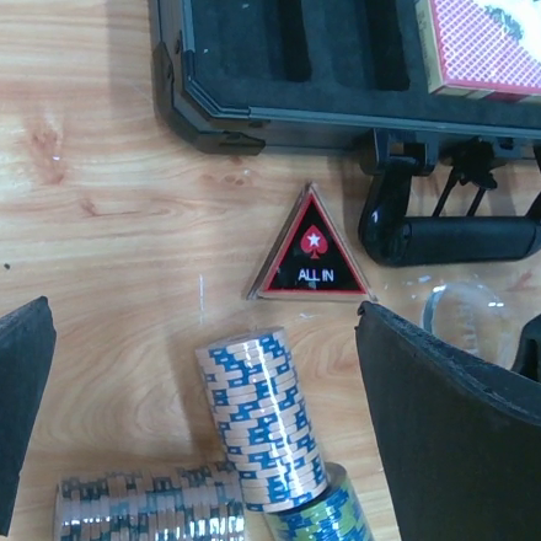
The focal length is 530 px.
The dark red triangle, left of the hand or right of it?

right

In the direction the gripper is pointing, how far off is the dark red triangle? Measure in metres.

approximately 0.078 m

